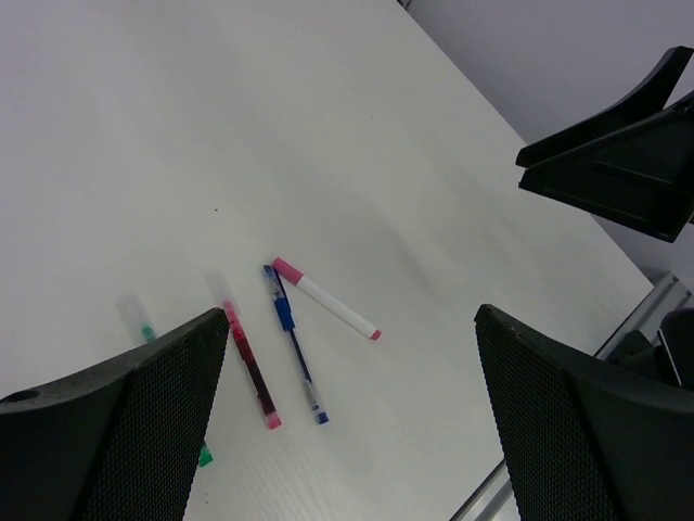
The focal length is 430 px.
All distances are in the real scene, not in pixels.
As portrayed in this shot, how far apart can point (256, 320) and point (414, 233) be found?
224mm

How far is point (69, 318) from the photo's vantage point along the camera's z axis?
12.43 inches

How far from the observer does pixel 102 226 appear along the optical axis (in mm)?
362

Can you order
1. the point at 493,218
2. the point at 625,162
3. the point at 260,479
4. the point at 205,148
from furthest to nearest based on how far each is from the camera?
the point at 493,218, the point at 205,148, the point at 260,479, the point at 625,162

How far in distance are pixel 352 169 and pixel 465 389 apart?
0.928 feet

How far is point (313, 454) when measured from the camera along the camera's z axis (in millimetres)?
334

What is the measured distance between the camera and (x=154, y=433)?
0.096 m

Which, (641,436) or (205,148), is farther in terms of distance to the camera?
(205,148)

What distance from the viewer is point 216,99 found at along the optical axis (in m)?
0.495

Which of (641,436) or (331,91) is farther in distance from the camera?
(331,91)

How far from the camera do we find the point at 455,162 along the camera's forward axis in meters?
0.619

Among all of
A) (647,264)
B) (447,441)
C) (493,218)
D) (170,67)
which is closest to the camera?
(447,441)

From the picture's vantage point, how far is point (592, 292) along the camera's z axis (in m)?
0.586

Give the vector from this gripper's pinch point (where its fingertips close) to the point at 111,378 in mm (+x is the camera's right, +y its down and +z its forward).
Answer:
(-47, 5, -64)

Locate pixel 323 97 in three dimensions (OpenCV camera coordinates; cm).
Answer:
(-4.0, -22.4, 57.7)

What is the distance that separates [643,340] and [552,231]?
0.612ft

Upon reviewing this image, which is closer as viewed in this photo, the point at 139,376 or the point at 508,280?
the point at 139,376

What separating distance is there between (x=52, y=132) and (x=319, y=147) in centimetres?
27.2

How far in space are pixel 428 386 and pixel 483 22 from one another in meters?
0.701

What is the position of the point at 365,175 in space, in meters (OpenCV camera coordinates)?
(0.016, -0.108, 0.528)

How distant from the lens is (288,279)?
0.405 m

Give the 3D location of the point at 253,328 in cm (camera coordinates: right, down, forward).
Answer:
(-8.6, 5.7, 36.8)

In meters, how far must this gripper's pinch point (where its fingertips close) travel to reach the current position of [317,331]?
0.247

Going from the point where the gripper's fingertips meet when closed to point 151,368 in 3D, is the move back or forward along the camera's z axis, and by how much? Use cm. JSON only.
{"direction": "back", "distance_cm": 5.5}

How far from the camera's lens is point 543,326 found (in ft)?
1.678

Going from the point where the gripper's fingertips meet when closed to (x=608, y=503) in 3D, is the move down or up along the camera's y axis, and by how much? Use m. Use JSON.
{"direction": "down", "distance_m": 0.023}

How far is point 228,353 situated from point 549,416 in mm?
296
